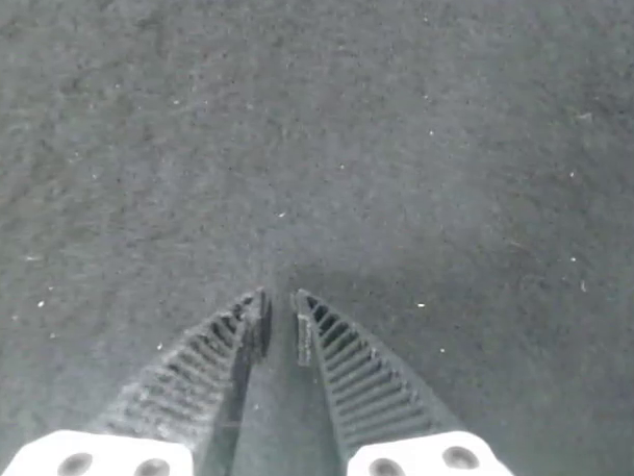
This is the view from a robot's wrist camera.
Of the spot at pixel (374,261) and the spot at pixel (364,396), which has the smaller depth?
the spot at pixel (364,396)

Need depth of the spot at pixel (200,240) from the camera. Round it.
5 in

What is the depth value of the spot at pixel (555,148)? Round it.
5 in

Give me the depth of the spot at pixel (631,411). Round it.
5 in

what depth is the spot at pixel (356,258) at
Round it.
5 in

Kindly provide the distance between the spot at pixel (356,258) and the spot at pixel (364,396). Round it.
2 in

